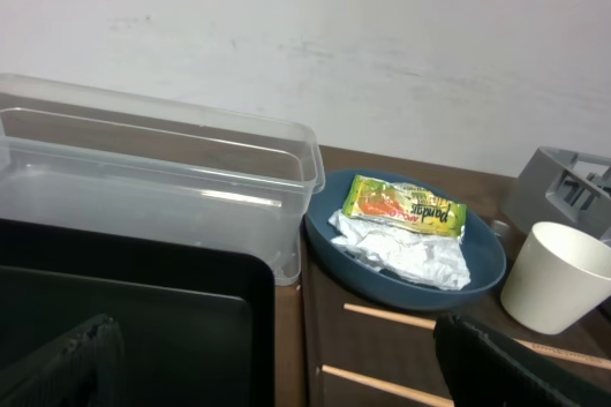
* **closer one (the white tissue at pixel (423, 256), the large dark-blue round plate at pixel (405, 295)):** the large dark-blue round plate
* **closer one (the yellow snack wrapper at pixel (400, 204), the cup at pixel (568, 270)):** the cup
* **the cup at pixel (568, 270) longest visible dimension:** 10.0 cm
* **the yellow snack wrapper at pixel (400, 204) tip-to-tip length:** 13.2 cm
